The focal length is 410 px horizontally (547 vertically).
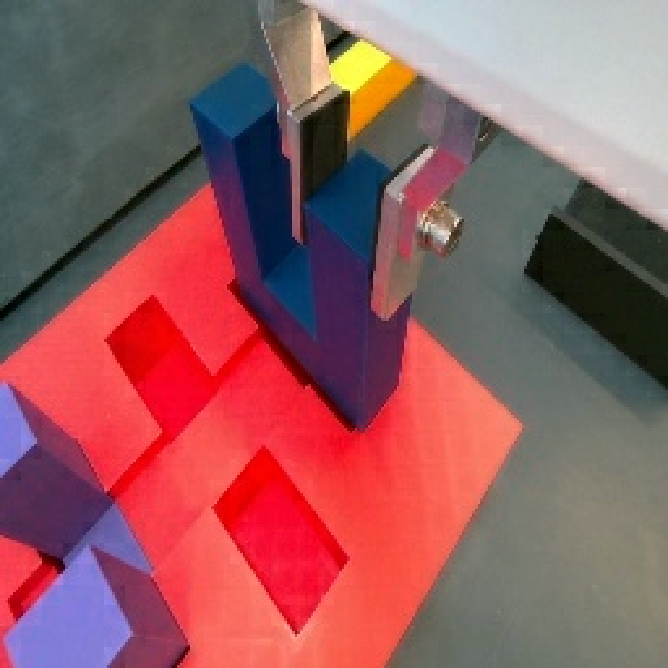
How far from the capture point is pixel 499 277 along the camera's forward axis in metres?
0.315

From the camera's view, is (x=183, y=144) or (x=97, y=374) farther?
(x=183, y=144)

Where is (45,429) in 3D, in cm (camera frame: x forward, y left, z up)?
(17.8, 12.3, -3.0)

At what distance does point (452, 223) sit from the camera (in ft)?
0.365

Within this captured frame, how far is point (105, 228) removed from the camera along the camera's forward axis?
0.350 metres

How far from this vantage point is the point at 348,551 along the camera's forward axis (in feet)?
0.619

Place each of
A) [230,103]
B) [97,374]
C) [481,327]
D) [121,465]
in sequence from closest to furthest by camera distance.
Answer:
[230,103]
[121,465]
[97,374]
[481,327]

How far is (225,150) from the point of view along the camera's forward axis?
17.3 centimetres

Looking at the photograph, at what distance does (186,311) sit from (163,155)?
0.172m

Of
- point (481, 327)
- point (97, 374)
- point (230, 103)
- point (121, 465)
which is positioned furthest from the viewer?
point (481, 327)

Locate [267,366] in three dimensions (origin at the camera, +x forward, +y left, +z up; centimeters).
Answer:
(24.0, 3.4, -1.3)

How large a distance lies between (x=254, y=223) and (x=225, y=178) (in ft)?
0.064

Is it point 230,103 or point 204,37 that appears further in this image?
point 204,37

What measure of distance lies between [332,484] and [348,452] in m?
0.014

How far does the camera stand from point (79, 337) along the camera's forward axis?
24.0 centimetres

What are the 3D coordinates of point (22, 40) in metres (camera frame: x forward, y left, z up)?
(0.303, 0.227, 0.166)

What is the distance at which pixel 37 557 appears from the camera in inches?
7.66

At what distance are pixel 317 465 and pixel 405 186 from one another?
0.125 m

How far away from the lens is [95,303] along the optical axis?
249mm

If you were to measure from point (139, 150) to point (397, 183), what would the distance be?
0.313m

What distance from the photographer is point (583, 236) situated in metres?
0.266

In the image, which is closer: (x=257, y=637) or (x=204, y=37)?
(x=257, y=637)

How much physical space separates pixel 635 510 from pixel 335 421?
18.9 cm
